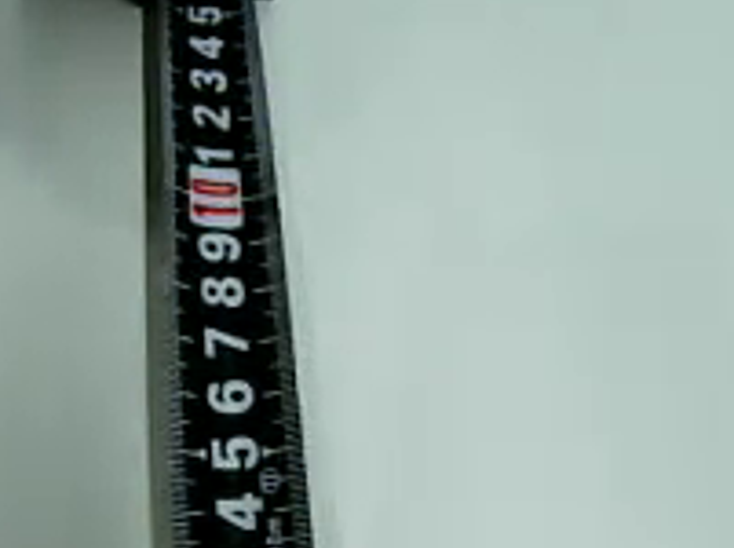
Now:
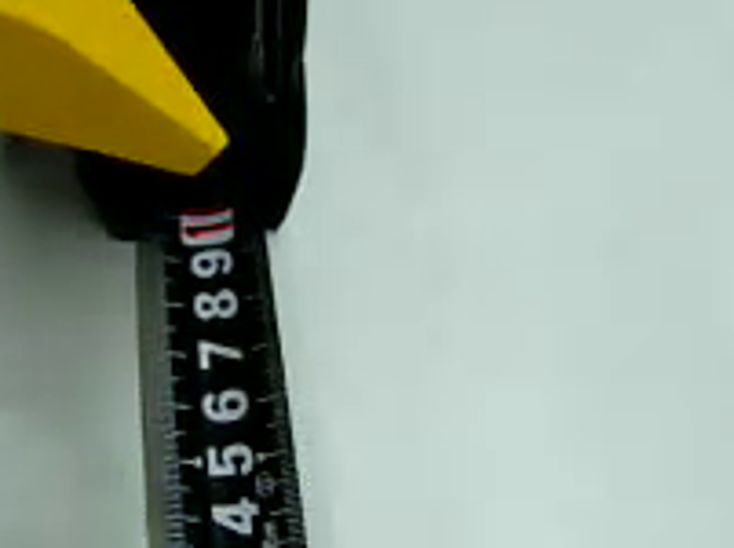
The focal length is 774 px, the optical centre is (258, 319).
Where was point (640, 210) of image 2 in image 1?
[600, 20]
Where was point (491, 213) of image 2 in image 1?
[463, 12]
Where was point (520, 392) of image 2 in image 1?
[492, 149]
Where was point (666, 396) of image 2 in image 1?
[627, 165]
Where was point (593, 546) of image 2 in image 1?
[565, 282]
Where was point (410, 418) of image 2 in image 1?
[393, 163]
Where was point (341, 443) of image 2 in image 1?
[330, 180]
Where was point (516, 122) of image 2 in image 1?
out of view
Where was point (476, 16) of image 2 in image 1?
out of view
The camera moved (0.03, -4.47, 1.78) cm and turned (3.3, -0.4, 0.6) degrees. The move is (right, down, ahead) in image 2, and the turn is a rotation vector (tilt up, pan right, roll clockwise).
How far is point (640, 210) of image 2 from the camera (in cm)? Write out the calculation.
Same point in image 1: (600, 20)
Lens distortion: too large to triangulate
Depth by eye ≈ 17.0 cm
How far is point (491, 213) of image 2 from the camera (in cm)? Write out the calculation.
Same point in image 1: (463, 12)
Lens distortion: too large to triangulate
Depth by eye ≈ 16.9 cm
